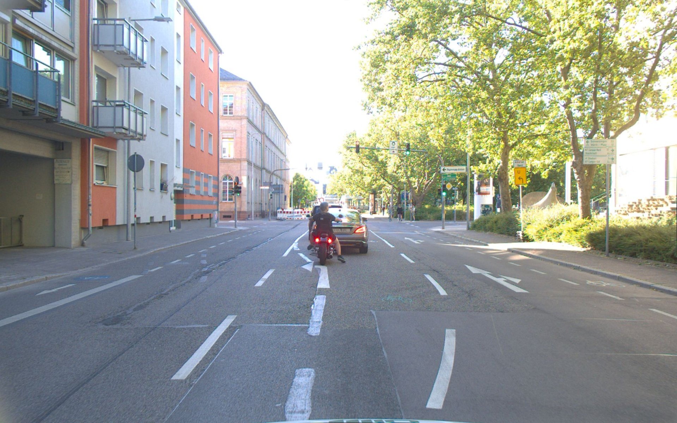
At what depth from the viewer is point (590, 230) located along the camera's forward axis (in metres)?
20.0

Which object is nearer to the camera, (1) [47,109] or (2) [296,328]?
(2) [296,328]

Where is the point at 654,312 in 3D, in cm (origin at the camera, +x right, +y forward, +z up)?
(480, 878, -154)

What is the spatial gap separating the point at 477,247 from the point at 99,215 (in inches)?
574

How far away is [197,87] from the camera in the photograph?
3506cm

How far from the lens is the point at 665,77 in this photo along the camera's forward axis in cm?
1610

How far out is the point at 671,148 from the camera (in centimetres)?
3766

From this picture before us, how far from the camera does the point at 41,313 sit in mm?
8604

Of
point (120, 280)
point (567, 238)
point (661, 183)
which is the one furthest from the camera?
point (661, 183)

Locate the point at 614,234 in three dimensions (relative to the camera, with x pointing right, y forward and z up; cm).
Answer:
(880, 1852, -82)

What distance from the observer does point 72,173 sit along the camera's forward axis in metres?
18.9

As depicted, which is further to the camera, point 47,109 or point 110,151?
point 110,151

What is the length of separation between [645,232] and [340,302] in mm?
11800

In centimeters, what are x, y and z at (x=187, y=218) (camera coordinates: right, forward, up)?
(-905, 3290, -55)

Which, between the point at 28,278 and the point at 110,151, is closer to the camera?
the point at 28,278

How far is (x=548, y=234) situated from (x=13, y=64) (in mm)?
19314

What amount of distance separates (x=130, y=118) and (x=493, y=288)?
14881mm

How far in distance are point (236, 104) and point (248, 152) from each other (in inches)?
203

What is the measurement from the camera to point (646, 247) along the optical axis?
16178mm

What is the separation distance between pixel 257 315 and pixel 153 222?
2059 centimetres

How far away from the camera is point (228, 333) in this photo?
6917 mm

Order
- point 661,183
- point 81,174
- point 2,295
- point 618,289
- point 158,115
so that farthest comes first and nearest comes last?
1. point 661,183
2. point 158,115
3. point 81,174
4. point 618,289
5. point 2,295

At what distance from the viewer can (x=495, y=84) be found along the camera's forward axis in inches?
1202
